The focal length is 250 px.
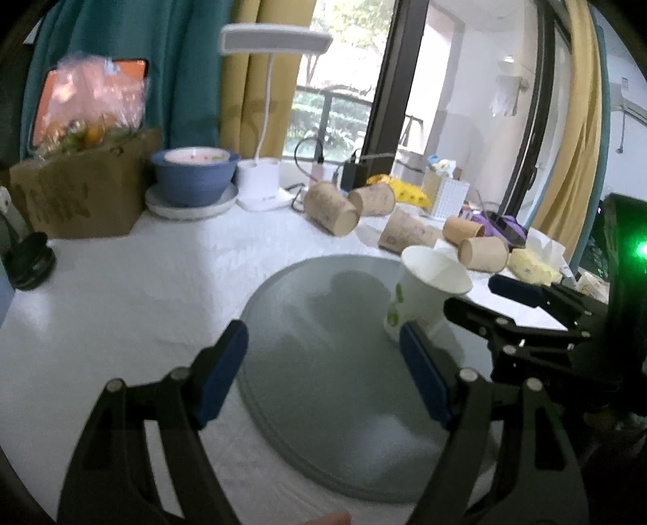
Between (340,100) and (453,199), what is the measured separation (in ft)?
1.280

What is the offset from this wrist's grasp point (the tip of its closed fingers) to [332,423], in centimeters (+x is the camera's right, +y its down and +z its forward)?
(0.8, 8.1, 1.9)

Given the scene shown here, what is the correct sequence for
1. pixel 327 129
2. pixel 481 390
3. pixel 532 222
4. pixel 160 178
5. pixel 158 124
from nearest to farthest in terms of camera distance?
pixel 481 390, pixel 160 178, pixel 158 124, pixel 327 129, pixel 532 222

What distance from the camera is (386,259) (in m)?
0.368

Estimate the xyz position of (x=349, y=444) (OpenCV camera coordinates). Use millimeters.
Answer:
(20, 127, 137)

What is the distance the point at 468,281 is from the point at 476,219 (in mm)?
471

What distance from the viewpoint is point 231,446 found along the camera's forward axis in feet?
0.397

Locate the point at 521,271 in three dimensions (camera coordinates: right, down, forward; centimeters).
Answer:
(41.7, 2.2, 39.4)

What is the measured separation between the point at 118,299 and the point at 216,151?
0.329 meters

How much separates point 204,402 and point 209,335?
144 millimetres

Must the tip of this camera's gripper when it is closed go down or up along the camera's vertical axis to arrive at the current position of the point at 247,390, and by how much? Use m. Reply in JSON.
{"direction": "down", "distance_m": 0.060}

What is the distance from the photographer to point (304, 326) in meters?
0.227

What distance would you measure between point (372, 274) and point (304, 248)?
10.1 cm

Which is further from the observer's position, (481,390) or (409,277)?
(409,277)

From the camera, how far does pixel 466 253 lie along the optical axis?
0.388m

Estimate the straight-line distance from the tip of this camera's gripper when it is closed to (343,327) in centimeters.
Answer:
11.0

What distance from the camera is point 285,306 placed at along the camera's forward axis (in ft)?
0.799

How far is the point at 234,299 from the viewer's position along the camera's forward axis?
237 mm

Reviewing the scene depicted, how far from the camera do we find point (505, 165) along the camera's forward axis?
860 mm

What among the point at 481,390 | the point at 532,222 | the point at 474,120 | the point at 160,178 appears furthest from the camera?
the point at 532,222

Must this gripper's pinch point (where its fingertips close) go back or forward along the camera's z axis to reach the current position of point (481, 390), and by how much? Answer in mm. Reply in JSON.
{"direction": "back", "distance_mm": 70}

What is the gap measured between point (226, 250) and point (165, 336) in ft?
0.491

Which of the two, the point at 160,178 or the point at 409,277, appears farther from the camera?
the point at 160,178

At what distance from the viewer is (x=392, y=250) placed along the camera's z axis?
39.8 cm

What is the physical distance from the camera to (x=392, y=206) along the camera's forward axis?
1.631 ft

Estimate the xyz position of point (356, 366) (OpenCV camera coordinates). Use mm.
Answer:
(30, 90, 197)

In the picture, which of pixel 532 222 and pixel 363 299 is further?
pixel 532 222
